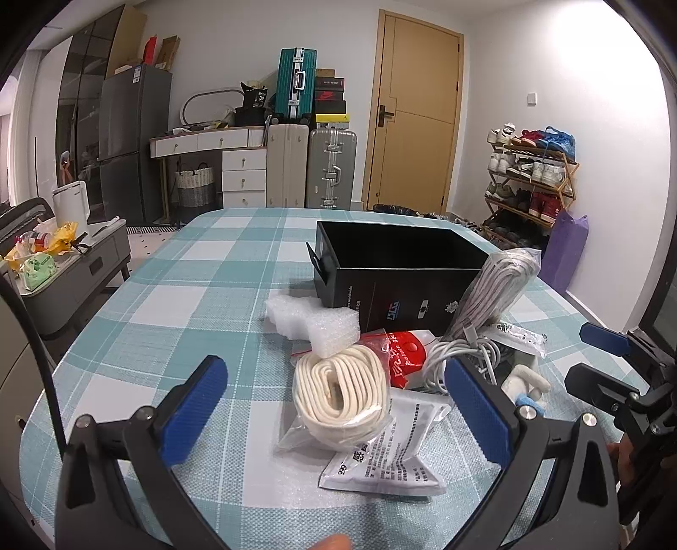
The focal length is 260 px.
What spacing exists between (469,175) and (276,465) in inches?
106.30

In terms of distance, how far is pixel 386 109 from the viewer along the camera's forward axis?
6.518 feet

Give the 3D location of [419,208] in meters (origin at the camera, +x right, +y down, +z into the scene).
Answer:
(0.852, -0.758, 2.537)

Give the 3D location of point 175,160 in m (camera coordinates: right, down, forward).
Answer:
(-1.417, -1.056, 1.771)

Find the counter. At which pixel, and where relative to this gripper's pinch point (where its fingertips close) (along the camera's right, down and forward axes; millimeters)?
(177,270), offset (-212, -49, 170)

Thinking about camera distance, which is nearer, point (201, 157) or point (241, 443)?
point (241, 443)

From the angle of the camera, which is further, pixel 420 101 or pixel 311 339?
pixel 420 101

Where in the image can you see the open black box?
(397, 270)

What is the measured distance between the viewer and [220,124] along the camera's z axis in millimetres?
1520

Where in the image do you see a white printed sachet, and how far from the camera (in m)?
[393, 455], 0.126 m

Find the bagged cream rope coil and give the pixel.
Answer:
[340, 391]

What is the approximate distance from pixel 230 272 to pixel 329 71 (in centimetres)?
211.4

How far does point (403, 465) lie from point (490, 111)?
2.606m

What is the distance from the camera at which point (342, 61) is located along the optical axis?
1.697 metres

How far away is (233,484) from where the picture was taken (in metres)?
0.103

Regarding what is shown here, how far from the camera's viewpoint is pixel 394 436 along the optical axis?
136 millimetres

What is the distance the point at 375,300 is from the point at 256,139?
188.6 centimetres

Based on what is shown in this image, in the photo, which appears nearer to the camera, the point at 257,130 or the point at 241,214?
the point at 241,214

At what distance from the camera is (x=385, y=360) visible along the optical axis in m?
0.175

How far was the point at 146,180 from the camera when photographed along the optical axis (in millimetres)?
1584

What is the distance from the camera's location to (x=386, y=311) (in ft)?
0.680
